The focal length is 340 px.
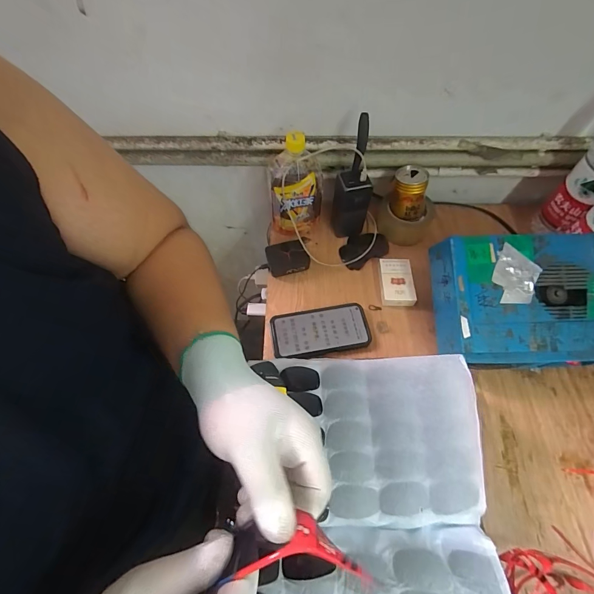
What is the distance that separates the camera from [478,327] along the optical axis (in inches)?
19.29

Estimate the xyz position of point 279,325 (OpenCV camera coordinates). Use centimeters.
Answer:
(-3.0, 5.0, 58.7)

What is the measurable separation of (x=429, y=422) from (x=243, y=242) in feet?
2.070

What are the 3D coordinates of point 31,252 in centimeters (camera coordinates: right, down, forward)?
(-22.5, -3.7, 28.9)

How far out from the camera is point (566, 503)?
1.534ft

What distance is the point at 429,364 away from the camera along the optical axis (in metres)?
0.421

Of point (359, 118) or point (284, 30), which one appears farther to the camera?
point (359, 118)

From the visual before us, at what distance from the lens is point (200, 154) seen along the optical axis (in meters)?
0.623

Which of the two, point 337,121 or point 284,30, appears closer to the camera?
point 284,30

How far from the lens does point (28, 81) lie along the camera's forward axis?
23.4cm

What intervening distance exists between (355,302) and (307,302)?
0.088m

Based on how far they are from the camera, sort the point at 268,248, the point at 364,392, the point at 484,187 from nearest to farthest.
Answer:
the point at 364,392 → the point at 268,248 → the point at 484,187

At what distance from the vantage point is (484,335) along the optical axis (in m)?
0.488

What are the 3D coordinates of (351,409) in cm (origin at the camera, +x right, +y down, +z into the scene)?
(6.9, 14.1, 43.0)

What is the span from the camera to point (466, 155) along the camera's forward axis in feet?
2.058

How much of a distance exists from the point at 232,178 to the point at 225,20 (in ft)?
0.917

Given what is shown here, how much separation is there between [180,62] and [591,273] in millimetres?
685

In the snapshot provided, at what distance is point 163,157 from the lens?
2.049 feet

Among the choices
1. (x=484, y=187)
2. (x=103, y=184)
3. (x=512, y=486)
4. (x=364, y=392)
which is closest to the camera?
(x=103, y=184)

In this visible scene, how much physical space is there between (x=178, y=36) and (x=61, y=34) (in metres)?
0.164

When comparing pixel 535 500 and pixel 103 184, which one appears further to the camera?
pixel 535 500

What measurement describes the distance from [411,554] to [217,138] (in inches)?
25.89

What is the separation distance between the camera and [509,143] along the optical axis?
61.8 centimetres
